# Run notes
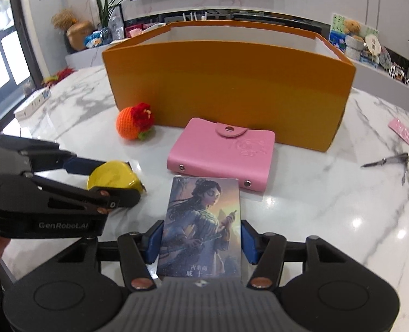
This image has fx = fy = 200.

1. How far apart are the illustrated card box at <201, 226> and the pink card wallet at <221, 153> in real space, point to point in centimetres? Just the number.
9.2
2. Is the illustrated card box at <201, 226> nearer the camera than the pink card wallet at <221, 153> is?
Yes.
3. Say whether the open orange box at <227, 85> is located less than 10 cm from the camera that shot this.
No.
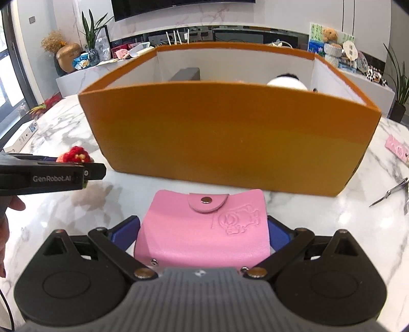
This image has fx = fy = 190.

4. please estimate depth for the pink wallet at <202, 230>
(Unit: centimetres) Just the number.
12.2
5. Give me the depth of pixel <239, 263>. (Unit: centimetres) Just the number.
10.4
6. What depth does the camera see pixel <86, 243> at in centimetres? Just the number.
7.7
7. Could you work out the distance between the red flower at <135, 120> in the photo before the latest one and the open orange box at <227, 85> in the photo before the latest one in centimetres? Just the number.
11.5
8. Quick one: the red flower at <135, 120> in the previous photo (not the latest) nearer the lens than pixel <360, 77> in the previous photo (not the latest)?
Yes.
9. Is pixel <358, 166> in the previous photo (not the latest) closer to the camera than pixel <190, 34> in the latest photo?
Yes.
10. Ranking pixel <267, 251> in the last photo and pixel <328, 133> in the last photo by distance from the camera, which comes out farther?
pixel <328, 133> in the last photo
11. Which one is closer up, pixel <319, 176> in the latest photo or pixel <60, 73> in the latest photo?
pixel <319, 176> in the latest photo
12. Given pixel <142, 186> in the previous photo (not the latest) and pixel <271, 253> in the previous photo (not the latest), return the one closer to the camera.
pixel <271, 253> in the previous photo (not the latest)
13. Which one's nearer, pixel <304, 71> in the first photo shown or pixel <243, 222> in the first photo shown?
pixel <243, 222> in the first photo shown
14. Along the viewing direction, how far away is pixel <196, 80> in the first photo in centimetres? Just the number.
21.0
